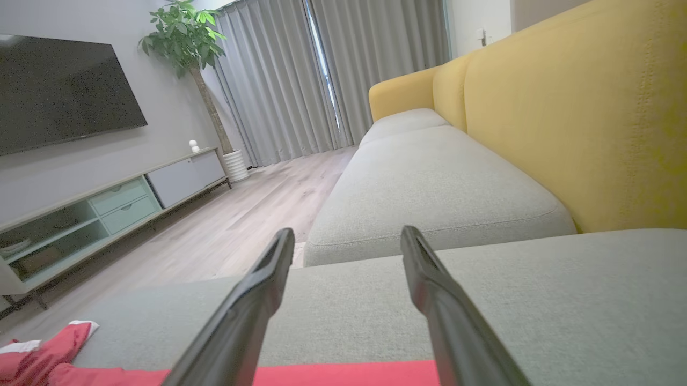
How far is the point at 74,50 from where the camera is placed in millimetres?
1863

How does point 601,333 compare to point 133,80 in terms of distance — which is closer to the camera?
point 601,333

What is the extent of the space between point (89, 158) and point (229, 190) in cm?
119.8

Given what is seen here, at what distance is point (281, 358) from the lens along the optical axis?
0.877 ft

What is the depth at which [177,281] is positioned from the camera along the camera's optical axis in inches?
51.49

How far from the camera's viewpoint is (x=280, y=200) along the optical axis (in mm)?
2123

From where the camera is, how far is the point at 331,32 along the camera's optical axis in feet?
10.140

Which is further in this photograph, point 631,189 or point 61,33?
point 61,33

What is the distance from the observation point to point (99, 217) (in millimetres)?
1707

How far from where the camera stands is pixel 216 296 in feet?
1.391

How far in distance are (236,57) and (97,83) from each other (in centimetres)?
181.4

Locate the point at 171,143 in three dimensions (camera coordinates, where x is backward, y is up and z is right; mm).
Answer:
(-2733, 750, -1803)

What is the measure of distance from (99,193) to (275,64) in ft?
8.335

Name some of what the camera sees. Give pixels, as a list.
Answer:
- garment (343, 373)

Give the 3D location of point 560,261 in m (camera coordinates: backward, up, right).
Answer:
(-0.308, -0.055, 0.257)

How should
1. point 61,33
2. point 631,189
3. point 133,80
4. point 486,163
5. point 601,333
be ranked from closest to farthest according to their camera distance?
point 601,333
point 631,189
point 486,163
point 61,33
point 133,80

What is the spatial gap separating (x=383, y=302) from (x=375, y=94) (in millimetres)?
2599

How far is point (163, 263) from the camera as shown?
156.5 centimetres
